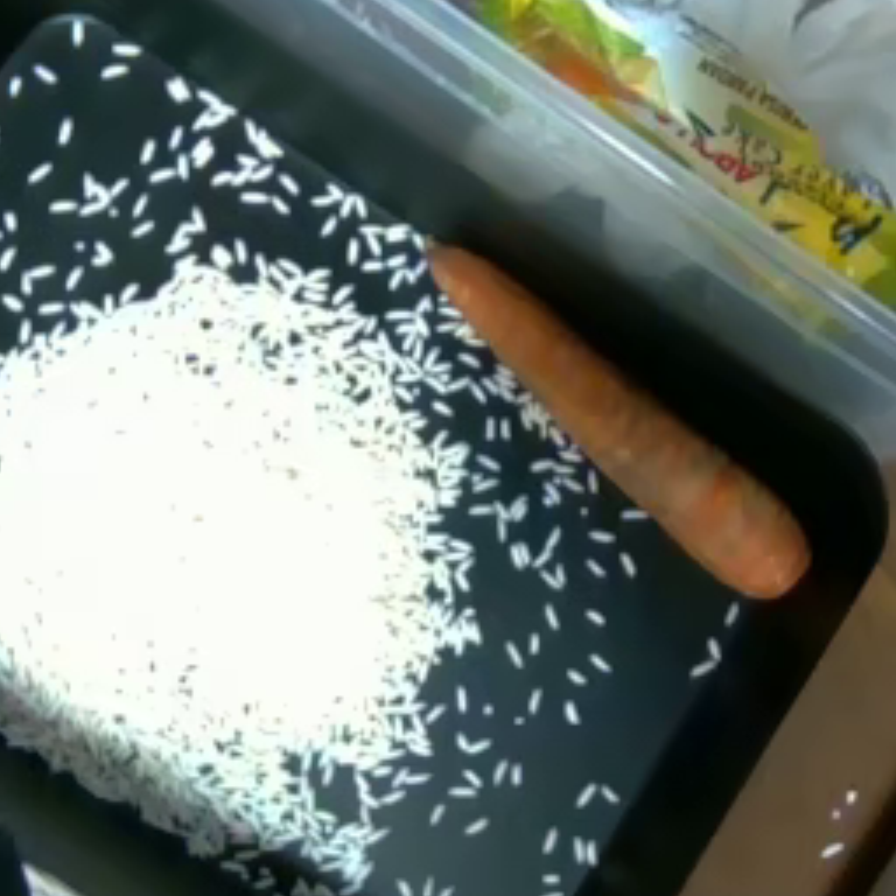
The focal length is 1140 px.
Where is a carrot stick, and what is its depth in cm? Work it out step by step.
Position in the image: (691, 488)
Edge pixels: (431, 267), (795, 579)
Size in pixels = sqrt((795 - 431)**2 + (579 - 267)**2) = 479 px
Real size ~ 12.5 cm
Depth = focal length * real size / size in pixels = 1140 * 12.5 / 479 = 29.7 cm
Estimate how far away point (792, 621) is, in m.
0.299
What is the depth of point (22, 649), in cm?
28.8
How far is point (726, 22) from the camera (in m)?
0.303
